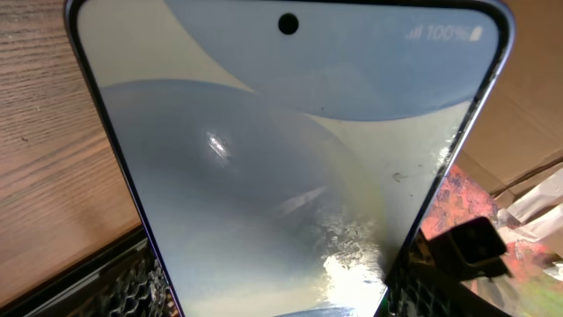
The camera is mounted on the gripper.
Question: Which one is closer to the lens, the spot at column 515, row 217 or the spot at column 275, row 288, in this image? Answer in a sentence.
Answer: Weighing the spot at column 515, row 217 against the spot at column 275, row 288 for camera distance, the nearer is the spot at column 275, row 288.

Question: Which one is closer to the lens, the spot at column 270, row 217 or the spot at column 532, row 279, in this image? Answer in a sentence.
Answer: Weighing the spot at column 270, row 217 against the spot at column 532, row 279 for camera distance, the nearer is the spot at column 270, row 217.

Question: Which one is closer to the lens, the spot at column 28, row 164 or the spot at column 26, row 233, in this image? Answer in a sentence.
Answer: Weighing the spot at column 28, row 164 against the spot at column 26, row 233 for camera distance, the nearer is the spot at column 28, row 164.

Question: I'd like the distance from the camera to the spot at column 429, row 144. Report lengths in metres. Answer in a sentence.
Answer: In camera coordinates, the spot at column 429, row 144 has a depth of 0.063 metres.

